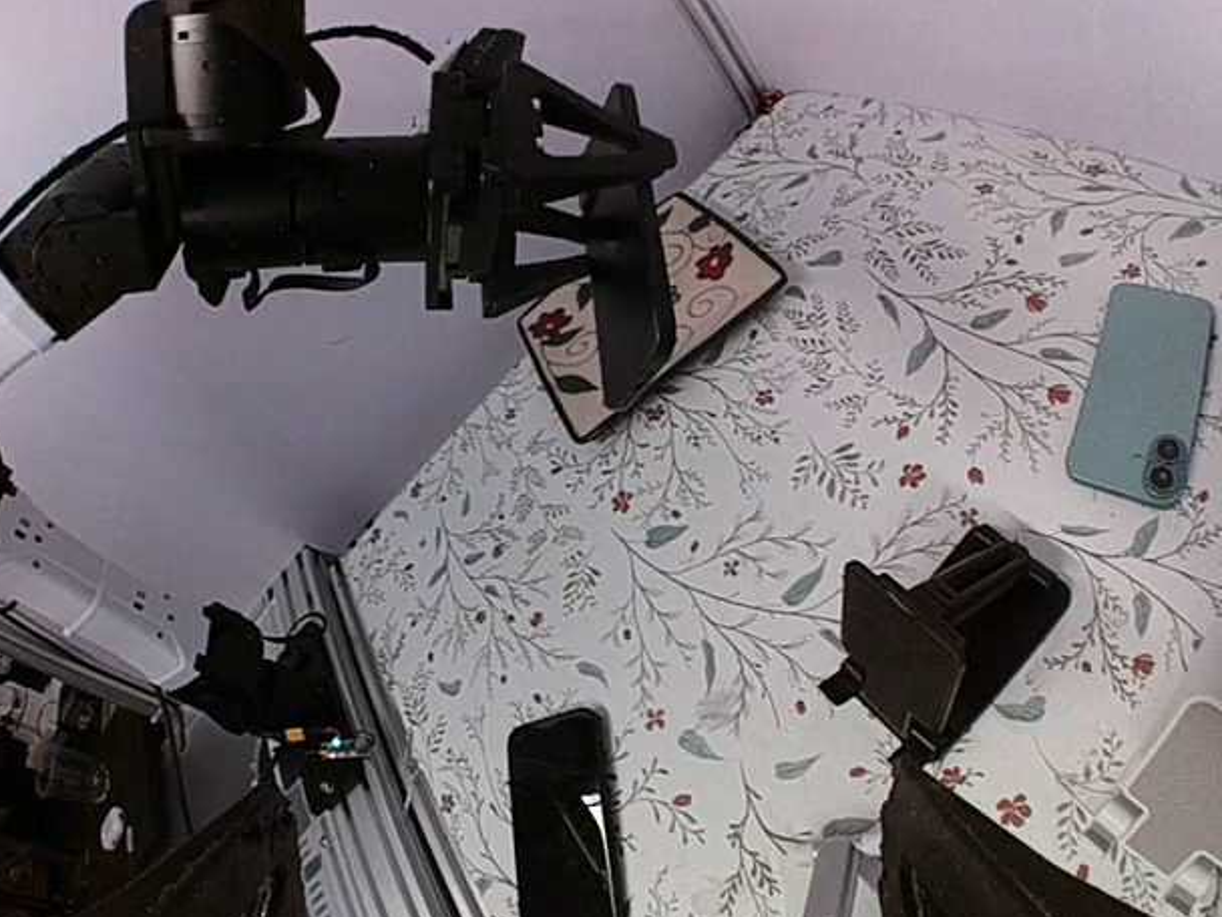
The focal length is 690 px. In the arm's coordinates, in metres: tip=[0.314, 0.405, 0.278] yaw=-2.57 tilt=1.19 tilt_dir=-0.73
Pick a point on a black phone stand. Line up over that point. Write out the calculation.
Black phone stand: pixel (937, 648)
Where the gripper would land: (901, 868)
Offset right in the image ≈ 0.045 m
Offset up in the image ≈ 0.074 m
Image right, in the arm's axes = (cos(yaw), sin(yaw)) = (cos(-2.57), sin(-2.57)) = (-0.841, -0.541)
Image up, in the arm's axes = (-sin(yaw), cos(yaw)) = (0.541, -0.841)
Move = offset right * image right + offset up * image up = 0.045 * (-0.841, -0.541) + 0.074 * (0.541, -0.841) = (0.002, -0.087) m
Goal = tip + move = (0.314, 0.405) + (0.002, -0.087) = (0.316, 0.318) m
Distance to move = sqrt(0.002^2 + (-0.087)^2) = 0.087 m
Lined up before the move (within 0.02 m)? 0.087 >= 0.02, so no
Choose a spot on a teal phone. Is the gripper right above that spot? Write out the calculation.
Teal phone: pixel (1134, 433)
Where the gripper would land: (901, 868)
Offset right in the image ≈ 0.188 m
Offset up in the image ≈ 0.176 m
Image right, in the arm's axes = (cos(yaw), sin(yaw)) = (cos(-2.57), sin(-2.57)) = (-0.841, -0.541)
Image up, in the arm's axes = (-sin(yaw), cos(yaw)) = (0.541, -0.841)
Move = offset right * image right + offset up * image up = 0.188 * (-0.841, -0.541) + 0.176 * (0.541, -0.841) = (-0.063, -0.250) m
Goal = tip + move = (0.314, 0.405) + (-0.063, -0.250) = (0.251, 0.155) m
Distance to move = sqrt((-0.063)^2 + (-0.250)^2) = 0.258 m
Lined up (within 0.02 m)? 0.258 >= 0.02, so no
